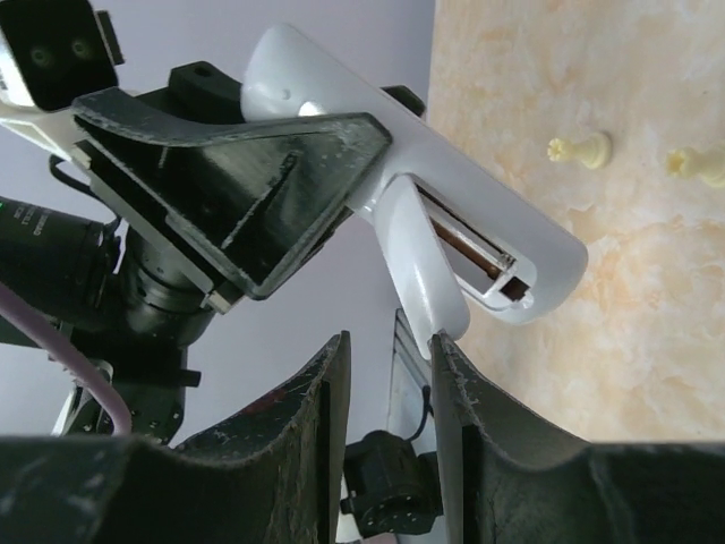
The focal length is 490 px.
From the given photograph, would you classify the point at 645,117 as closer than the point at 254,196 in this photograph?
No

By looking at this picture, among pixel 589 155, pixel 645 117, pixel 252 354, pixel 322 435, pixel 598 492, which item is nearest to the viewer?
pixel 598 492

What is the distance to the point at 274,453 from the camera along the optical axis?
6.4 cm

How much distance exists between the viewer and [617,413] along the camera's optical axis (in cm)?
31.5

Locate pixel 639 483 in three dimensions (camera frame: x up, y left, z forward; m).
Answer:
(-0.014, -0.019, 0.031)

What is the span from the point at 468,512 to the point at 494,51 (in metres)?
0.455

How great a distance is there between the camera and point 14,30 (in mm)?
195

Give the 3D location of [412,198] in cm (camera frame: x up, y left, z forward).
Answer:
(2.5, -1.7, 16.6)

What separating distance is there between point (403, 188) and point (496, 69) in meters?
0.338

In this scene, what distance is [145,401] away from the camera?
28.4 cm

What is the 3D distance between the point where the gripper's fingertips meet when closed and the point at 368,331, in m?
0.631

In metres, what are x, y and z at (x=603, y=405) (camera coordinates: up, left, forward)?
(-0.094, -0.169, 0.330)

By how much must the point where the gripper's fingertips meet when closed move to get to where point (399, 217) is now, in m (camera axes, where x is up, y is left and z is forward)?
(0.040, -0.004, 0.020)

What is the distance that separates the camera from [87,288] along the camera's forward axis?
0.835ft

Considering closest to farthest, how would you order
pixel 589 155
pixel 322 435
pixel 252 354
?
pixel 322 435 < pixel 589 155 < pixel 252 354

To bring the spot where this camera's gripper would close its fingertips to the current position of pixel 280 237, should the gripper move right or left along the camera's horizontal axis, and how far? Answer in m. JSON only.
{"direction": "left", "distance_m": 0.040}

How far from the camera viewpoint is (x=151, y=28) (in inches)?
21.88

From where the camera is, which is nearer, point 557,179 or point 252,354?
point 557,179

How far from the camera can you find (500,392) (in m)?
0.096

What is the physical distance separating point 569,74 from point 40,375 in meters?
0.723

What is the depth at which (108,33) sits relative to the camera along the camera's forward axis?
23.4 centimetres

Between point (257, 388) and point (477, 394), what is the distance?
703 mm

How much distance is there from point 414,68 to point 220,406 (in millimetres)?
555

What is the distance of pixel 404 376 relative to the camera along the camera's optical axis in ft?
2.444

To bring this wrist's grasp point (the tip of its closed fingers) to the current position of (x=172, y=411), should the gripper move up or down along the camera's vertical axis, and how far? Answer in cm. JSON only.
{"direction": "down", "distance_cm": 6.1}

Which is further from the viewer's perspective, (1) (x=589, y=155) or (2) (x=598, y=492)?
(1) (x=589, y=155)

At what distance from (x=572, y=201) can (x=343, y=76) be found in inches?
9.57
